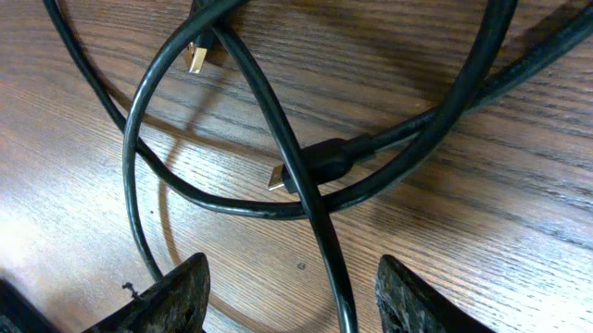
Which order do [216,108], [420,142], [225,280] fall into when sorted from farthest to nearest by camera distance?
1. [225,280]
2. [216,108]
3. [420,142]

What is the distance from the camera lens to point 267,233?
140mm

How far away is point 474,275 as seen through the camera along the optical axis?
3.88 inches

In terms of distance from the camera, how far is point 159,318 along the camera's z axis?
0.200ft

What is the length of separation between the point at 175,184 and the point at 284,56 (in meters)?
0.068

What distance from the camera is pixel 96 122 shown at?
18.7 cm

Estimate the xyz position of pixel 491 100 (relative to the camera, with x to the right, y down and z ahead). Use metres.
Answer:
(0.053, -0.018, 0.080)

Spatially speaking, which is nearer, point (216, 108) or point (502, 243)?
point (502, 243)

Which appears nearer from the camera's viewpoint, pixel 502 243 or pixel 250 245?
pixel 502 243

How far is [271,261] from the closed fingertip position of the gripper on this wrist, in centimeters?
5.2

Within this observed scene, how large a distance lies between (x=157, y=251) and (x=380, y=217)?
0.151m

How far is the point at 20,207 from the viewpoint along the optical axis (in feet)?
0.991

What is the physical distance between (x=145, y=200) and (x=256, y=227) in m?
0.085

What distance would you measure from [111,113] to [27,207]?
21.8 centimetres

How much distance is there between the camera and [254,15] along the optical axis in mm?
112

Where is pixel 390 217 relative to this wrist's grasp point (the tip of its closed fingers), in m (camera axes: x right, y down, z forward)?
(0.035, -0.016, 0.013)

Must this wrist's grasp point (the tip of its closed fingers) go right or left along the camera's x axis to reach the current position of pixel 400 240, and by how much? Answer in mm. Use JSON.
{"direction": "right", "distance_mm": 39}

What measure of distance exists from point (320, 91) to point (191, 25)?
1.90 inches

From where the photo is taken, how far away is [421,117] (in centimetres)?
8.6

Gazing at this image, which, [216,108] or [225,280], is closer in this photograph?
[216,108]

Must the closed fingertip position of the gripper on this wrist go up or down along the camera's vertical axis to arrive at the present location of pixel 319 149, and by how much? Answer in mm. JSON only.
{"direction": "up", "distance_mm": 40}

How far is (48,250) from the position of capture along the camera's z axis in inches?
11.68

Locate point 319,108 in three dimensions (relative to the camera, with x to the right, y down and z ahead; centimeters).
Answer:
(0.9, -2.1, 11.0)

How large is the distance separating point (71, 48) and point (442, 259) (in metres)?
0.215

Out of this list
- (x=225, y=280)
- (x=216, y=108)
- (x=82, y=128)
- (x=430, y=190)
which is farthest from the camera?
(x=82, y=128)

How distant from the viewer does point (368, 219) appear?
112mm

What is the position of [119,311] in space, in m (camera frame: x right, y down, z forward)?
(-0.035, 0.030, 0.061)
